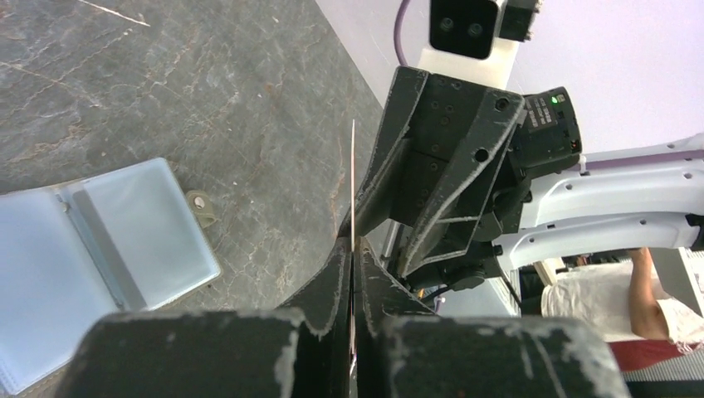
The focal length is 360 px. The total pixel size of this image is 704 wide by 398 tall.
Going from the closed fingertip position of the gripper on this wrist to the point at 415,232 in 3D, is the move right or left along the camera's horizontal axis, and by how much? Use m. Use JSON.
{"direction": "right", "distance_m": 0.030}

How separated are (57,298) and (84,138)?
11.3 cm

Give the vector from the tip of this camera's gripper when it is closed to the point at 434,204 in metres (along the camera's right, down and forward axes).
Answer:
(0.041, -0.016, 0.035)

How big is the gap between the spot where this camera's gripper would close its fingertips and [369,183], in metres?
0.05

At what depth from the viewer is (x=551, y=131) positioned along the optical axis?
27.0 cm

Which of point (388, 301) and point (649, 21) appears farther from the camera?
point (649, 21)

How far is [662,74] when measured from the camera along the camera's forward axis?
1.842 ft

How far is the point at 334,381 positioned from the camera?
5.7 cm

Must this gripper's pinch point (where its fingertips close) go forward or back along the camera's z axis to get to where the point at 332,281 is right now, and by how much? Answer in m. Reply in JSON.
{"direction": "back", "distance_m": 0.054}

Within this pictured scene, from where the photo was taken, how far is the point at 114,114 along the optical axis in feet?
0.88

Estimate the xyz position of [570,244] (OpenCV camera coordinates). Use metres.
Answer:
(0.241, 0.050, 0.403)

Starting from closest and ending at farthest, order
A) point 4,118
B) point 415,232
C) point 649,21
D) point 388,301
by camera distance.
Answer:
point 388,301 < point 415,232 < point 4,118 < point 649,21

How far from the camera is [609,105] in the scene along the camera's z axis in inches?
23.99

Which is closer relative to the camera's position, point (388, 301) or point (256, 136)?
point (388, 301)

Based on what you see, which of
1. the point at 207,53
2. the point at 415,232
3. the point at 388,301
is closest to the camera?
the point at 388,301

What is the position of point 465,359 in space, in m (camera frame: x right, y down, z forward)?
(0.009, 0.014, 0.031)

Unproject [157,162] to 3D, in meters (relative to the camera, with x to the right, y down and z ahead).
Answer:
(-0.142, -0.027, 0.253)

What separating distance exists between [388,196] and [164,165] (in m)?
0.16

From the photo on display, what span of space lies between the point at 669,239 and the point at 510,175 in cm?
20.3

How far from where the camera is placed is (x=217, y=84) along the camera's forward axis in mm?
361

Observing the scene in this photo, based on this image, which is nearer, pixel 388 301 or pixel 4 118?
pixel 388 301

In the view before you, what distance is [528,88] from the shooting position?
24.60 inches

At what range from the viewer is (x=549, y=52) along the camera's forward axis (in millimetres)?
585

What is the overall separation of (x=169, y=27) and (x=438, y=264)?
0.41 meters

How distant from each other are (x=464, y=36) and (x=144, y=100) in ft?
0.82

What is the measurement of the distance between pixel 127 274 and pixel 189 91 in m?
0.18

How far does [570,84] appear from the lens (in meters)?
0.60
